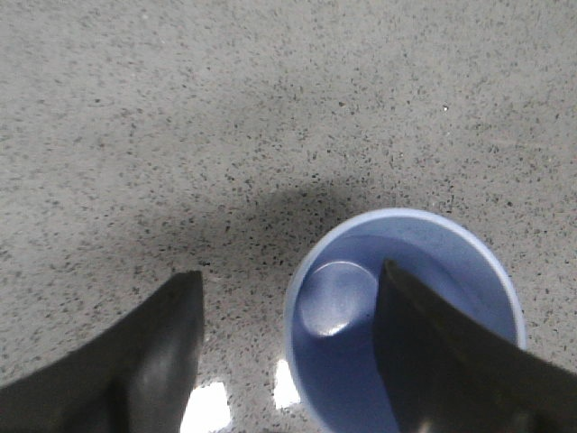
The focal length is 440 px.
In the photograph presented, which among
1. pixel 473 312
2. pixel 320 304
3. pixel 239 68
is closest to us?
pixel 473 312

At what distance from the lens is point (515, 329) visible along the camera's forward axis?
14.4cm

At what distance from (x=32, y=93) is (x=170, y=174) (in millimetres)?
90

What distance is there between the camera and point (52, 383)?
6.7cm

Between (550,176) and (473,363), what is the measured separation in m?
0.233

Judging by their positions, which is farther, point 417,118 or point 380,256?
point 417,118

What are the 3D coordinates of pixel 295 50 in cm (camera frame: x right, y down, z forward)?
(0.4, -8.8, 26.8)

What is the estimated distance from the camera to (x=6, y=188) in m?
0.241

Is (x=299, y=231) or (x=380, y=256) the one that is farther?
(x=299, y=231)

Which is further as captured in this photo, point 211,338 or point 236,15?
point 236,15

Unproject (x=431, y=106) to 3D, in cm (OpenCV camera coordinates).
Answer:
(8.6, -5.4, 26.9)

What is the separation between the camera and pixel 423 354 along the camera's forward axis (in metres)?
0.089

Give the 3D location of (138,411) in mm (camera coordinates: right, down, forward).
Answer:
(-25, 36, 75)

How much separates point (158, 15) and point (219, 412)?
22.6 cm

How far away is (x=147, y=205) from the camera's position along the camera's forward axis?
246 mm

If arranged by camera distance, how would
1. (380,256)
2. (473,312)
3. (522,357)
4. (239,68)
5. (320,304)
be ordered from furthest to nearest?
(239,68)
(320,304)
(380,256)
(473,312)
(522,357)

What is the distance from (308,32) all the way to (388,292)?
8.05 inches

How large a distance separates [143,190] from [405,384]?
0.189 metres

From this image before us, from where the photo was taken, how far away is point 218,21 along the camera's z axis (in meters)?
0.268

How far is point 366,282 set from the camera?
0.247 meters

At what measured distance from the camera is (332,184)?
0.256 meters

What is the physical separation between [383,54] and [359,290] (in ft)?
0.470

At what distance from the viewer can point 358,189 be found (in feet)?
0.841
